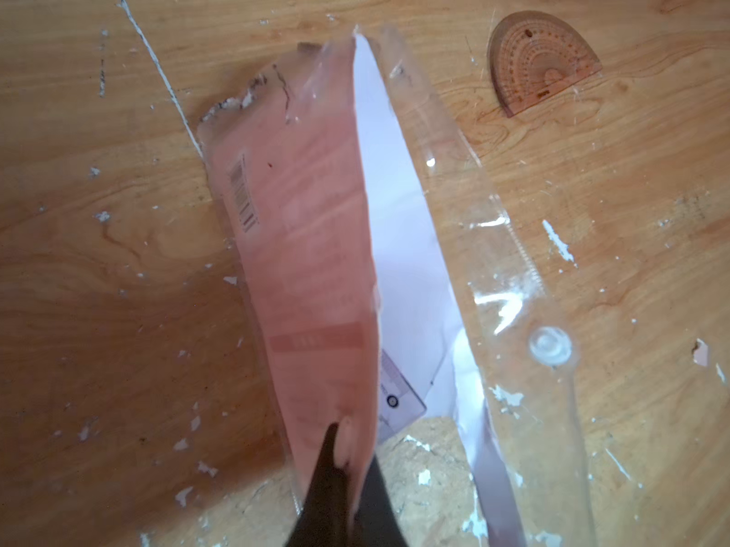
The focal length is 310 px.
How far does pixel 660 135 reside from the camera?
234mm

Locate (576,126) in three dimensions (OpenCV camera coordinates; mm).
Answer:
(137, -90, 208)

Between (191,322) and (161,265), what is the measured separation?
25 millimetres

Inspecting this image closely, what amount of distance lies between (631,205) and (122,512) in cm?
30.7

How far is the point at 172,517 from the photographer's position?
0.364 feet

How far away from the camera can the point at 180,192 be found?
127mm

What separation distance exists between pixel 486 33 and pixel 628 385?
0.216 metres

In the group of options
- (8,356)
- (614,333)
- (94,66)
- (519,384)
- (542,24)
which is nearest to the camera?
(8,356)

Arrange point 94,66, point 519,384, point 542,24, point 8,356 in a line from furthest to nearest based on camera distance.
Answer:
point 542,24 → point 519,384 → point 94,66 → point 8,356

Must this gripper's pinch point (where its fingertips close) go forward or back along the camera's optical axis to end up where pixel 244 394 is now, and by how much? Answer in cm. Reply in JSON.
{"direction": "forward", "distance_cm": 2.8}

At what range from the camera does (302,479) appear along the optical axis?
0.411ft

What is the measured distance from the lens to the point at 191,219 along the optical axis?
0.127 metres

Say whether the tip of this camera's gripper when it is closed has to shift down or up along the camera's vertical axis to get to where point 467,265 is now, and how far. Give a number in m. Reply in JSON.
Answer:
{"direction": "up", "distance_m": 0.052}

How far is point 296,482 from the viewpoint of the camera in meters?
0.126

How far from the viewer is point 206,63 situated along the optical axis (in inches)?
5.44

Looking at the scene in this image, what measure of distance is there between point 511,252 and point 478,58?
115 millimetres

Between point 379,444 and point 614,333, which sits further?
point 614,333

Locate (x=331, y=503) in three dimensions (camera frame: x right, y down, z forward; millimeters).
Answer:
(-7, 46, 66)

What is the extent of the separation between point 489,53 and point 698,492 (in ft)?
0.891

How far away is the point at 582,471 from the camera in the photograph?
0.556 ft

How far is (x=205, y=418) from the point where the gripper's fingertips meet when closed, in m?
0.061

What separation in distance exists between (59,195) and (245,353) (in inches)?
3.70

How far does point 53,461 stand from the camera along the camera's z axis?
0.102 metres

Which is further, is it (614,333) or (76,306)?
(614,333)

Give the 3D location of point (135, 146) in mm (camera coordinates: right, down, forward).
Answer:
(-99, -51, 124)

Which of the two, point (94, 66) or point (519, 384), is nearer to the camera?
point (94, 66)

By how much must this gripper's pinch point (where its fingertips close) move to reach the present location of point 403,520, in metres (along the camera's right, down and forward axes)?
(0.023, 0.053, 0.041)
